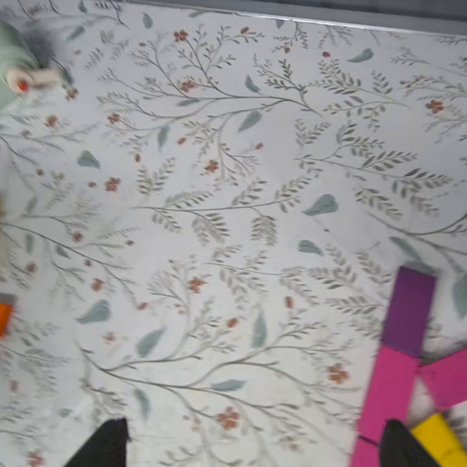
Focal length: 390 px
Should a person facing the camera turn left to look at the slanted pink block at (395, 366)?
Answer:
yes
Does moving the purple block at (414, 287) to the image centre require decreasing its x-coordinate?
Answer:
yes
